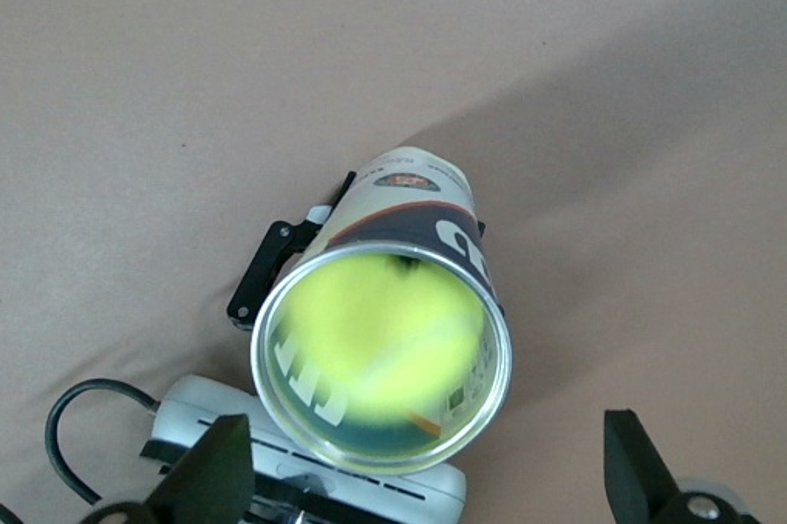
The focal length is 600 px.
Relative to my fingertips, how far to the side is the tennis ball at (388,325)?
left 0.6 inches
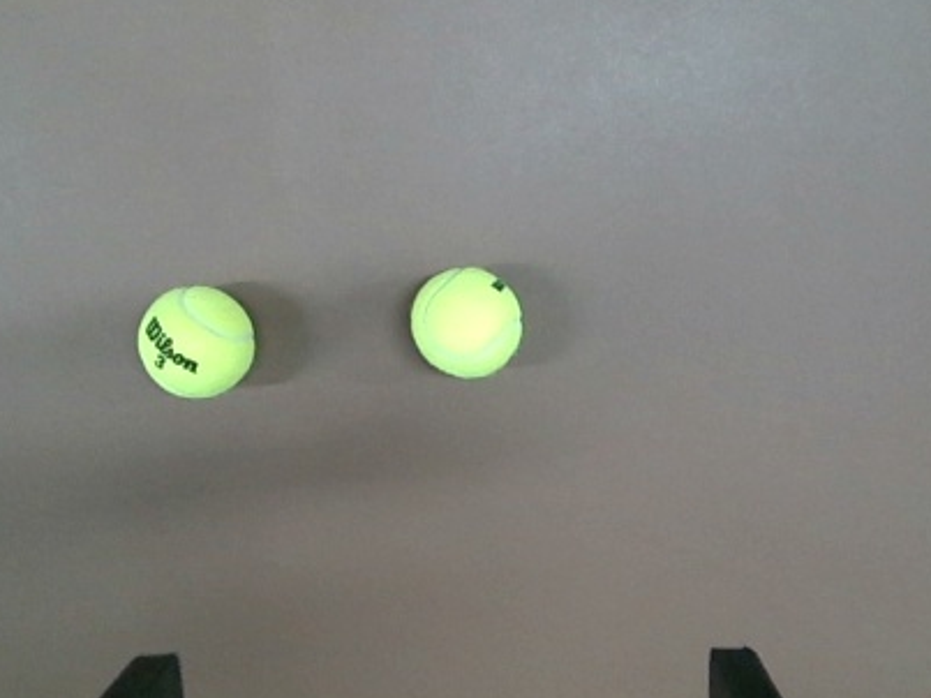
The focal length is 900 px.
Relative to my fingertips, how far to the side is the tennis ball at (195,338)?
left 6.6 inches
